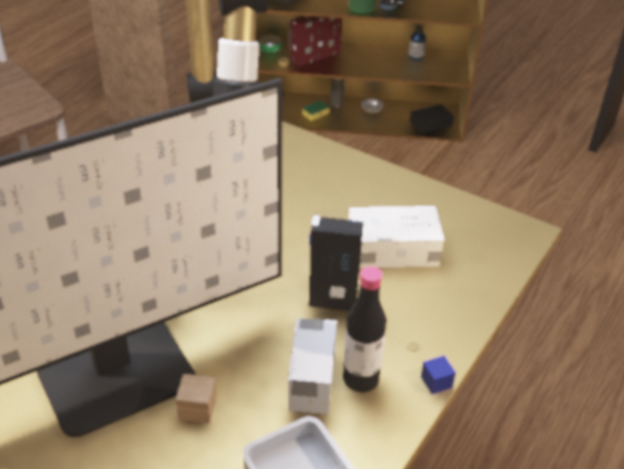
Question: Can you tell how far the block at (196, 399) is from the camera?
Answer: Close to 124 cm.

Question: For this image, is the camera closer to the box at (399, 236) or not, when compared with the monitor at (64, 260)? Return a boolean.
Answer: False

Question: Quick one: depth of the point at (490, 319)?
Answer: I'd estimate 145 cm.

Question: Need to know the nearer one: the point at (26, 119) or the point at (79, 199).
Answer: The point at (79, 199), it seems.

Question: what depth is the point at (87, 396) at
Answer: I'd say 129 cm.

